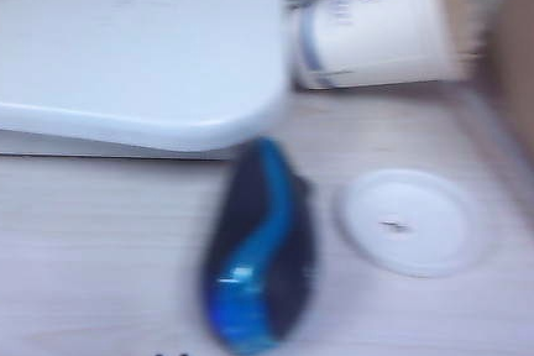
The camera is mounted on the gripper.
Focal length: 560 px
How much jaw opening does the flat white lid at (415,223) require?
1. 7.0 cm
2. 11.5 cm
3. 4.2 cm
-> 1.
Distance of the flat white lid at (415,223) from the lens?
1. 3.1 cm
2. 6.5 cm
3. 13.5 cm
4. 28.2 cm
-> 4.
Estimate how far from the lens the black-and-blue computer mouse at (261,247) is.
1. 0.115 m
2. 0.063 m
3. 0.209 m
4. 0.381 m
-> 3.
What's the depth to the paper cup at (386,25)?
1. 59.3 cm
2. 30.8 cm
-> 2.
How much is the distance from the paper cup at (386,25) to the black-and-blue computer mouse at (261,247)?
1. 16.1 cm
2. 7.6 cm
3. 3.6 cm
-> 1.
